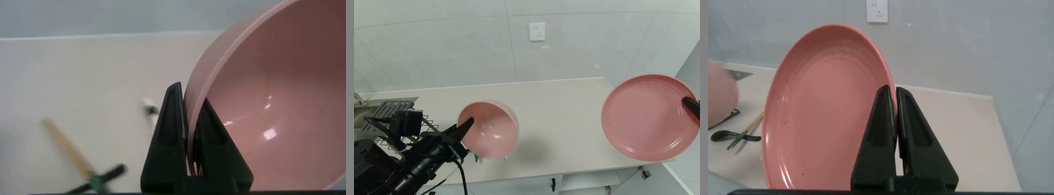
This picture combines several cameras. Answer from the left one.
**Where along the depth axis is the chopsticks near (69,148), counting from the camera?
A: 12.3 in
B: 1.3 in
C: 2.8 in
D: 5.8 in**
A

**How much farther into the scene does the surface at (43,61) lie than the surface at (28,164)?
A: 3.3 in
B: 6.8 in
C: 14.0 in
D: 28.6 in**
B

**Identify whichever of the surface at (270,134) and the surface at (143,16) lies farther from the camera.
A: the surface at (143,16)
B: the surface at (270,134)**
A

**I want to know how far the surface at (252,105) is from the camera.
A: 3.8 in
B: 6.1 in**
B

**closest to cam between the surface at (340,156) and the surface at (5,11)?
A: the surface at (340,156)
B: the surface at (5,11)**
A

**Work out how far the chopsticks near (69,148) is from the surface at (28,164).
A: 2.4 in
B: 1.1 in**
A

